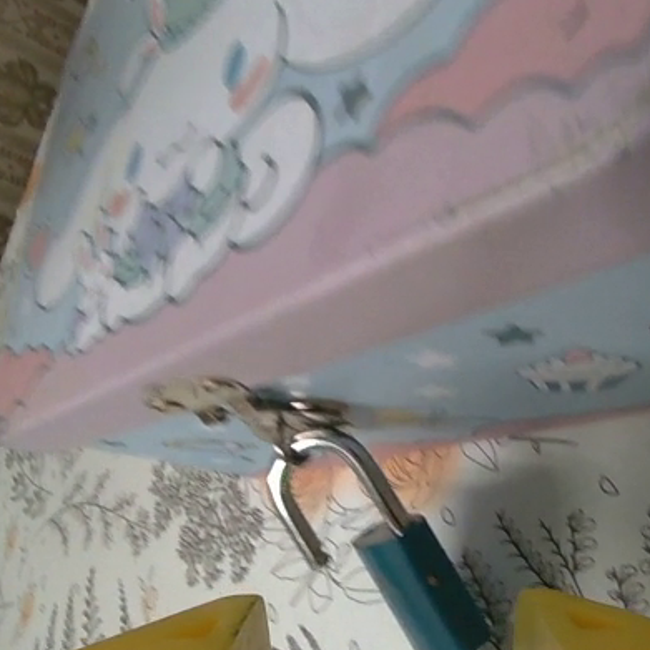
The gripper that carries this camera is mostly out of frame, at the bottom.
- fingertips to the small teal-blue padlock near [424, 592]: 20 mm.
